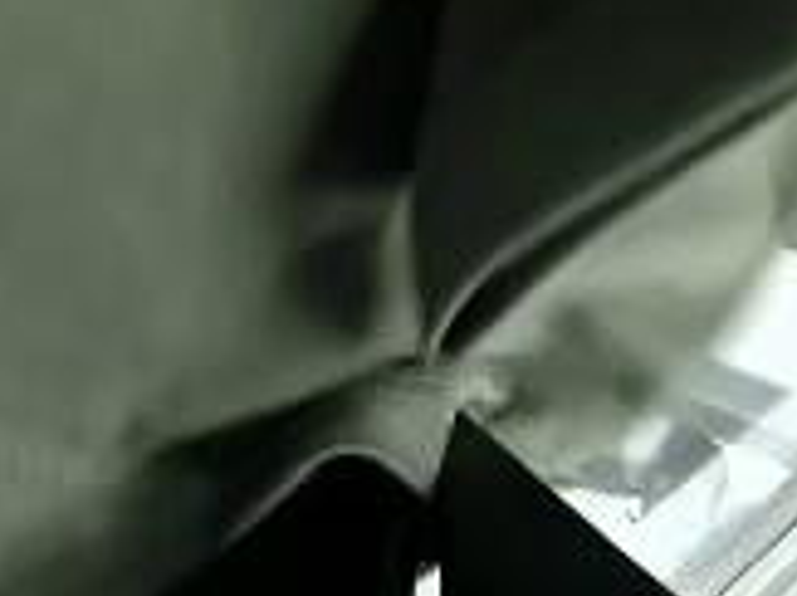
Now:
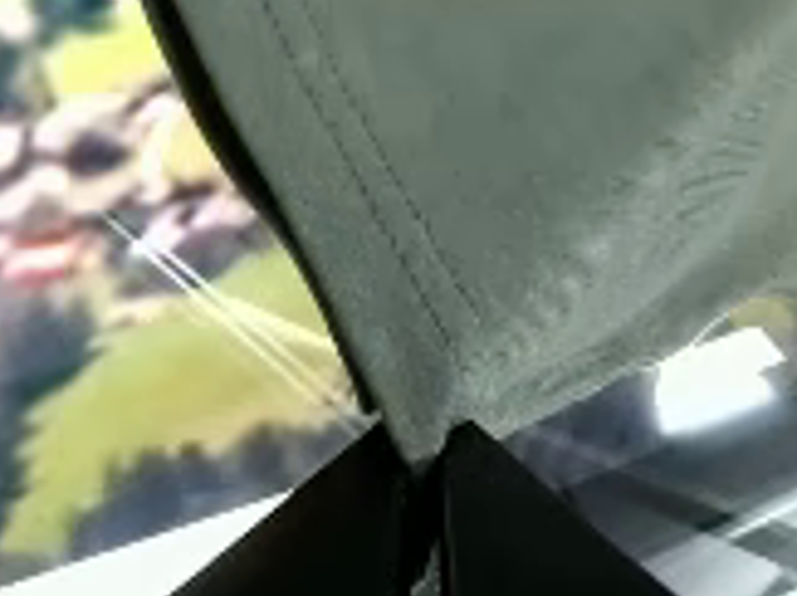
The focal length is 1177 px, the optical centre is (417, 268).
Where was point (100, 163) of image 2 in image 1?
out of view
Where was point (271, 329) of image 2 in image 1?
out of view
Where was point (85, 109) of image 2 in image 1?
out of view
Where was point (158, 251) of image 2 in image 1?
out of view
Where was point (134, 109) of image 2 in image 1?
out of view
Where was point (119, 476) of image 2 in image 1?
out of view
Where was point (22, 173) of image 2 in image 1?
out of view
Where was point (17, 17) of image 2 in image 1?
out of view
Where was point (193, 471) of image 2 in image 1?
out of view
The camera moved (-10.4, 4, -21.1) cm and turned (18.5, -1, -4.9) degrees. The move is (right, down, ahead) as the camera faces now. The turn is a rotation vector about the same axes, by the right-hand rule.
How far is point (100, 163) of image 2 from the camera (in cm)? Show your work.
In image 1: out of view, so can't triangulate
Depth by eye ≈ 20.1 cm
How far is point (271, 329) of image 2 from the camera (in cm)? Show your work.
In image 1: out of view, so can't triangulate
Depth by eye ≈ 23.6 cm
